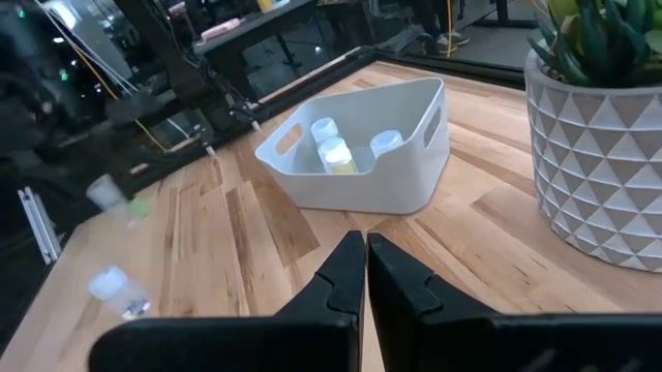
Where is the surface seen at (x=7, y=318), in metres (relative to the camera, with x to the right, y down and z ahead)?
(-0.474, 0.191, 0.479)

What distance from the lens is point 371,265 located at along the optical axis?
0.284 feet

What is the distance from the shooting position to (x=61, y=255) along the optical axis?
0.582 metres

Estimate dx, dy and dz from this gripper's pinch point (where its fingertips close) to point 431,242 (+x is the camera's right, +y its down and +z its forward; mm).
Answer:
(73, 30, 184)

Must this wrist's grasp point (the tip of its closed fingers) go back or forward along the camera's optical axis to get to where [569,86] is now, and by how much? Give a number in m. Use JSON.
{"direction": "forward", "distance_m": 0.065}

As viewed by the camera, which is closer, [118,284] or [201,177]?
[118,284]

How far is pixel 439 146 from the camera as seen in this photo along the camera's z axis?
344 millimetres

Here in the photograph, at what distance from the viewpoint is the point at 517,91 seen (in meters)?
0.428

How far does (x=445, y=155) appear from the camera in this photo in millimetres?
365

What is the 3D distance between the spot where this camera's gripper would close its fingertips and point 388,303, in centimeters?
3.5

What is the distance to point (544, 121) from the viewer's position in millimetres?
198

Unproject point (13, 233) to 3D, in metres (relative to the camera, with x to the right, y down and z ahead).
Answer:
(-0.626, 0.090, 0.642)

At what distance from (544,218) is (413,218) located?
0.358ft

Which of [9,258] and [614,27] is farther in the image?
[9,258]

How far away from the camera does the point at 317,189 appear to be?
1.190ft

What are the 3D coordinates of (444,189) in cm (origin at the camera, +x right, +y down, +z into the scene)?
(10.9, 0.3, 34.0)

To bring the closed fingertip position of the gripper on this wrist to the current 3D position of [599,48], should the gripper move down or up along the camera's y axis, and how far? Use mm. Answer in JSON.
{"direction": "up", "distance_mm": 86}

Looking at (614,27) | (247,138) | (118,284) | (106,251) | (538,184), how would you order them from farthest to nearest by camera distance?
(247,138), (106,251), (118,284), (538,184), (614,27)

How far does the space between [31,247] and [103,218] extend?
0.515 ft

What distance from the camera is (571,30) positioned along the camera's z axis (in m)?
0.168

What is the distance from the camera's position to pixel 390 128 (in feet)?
1.410

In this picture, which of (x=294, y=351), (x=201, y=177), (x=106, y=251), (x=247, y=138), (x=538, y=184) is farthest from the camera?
(x=247, y=138)

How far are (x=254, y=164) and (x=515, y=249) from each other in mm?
428

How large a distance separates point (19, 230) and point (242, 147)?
1.503 ft

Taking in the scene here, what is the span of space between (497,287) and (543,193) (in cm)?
7.6

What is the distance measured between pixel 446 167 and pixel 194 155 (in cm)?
54.1

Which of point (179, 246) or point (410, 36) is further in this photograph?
point (410, 36)
